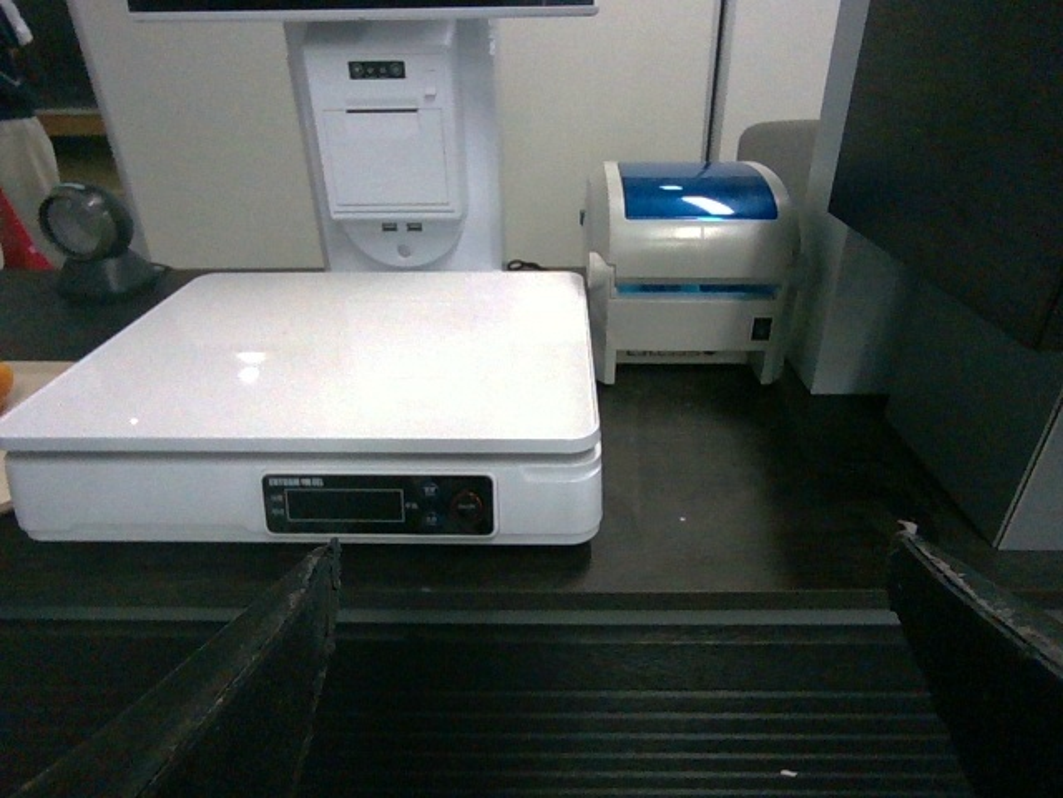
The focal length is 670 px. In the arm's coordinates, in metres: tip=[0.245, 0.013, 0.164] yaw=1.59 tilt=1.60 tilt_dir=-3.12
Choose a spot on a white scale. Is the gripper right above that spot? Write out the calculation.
White scale: pixel (462, 444)
Where the gripper would land: below the image
Error right in the image ~ -0.057 m
Error up in the image ~ 0.239 m
Image right, in the arm's axes = (cos(yaw), sin(yaw)) = (cos(1.59), sin(1.59)) = (-0.019, 1.000)
Image up, in the arm's axes = (-sin(yaw), cos(yaw)) = (-1.000, -0.019)
Move = error right * image right + error up * image up = -0.057 * (-0.019, 1.000) + 0.239 * (-1.000, -0.019) = (-0.238, -0.062) m
Goal = tip + move = (0.245, 0.013) + (-0.238, -0.062) = (0.007, -0.049) m
Length of the move = sqrt((-0.238)**2 + (-0.062)**2) = 0.246 m
Lined up (within 0.02 m)? 0.246 >= 0.02, so no
